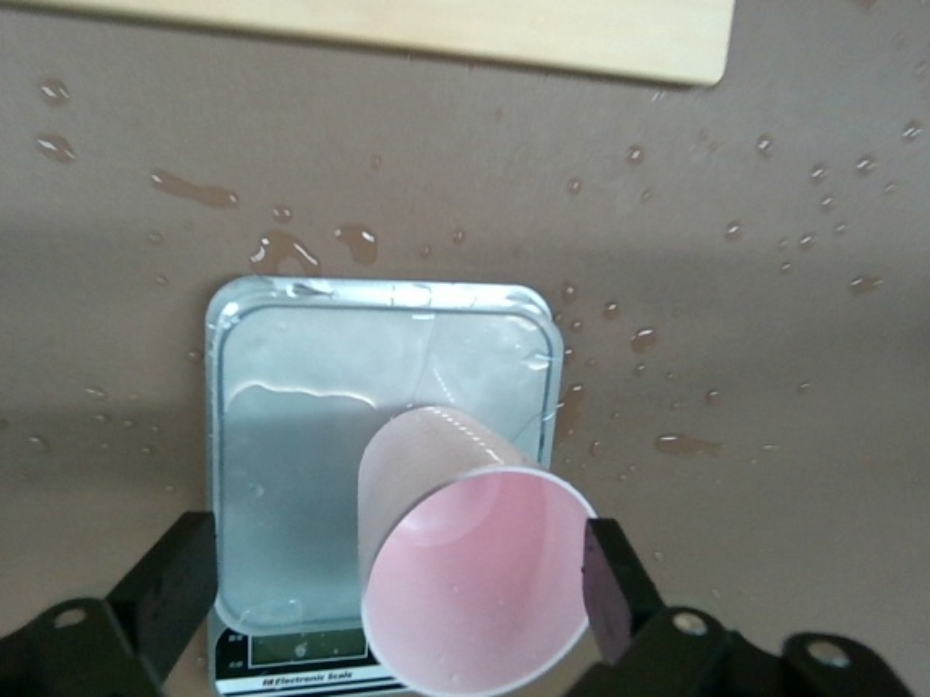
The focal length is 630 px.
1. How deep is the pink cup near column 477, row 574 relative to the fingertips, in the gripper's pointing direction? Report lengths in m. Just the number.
0.064
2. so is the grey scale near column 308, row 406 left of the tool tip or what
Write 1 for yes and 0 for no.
1
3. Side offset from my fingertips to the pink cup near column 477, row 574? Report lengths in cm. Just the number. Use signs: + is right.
+2.4
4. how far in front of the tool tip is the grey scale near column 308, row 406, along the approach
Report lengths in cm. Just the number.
8.4
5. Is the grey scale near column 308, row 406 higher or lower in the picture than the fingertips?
higher
